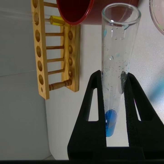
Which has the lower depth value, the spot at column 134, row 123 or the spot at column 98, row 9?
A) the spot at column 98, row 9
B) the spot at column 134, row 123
B)
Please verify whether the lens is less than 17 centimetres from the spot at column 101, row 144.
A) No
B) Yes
B)
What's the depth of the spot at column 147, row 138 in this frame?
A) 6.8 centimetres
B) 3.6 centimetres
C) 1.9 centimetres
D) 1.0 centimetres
A)
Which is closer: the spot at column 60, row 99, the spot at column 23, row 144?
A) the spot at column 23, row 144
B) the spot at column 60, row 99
B)
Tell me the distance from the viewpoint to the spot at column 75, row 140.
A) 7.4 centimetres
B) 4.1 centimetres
A)
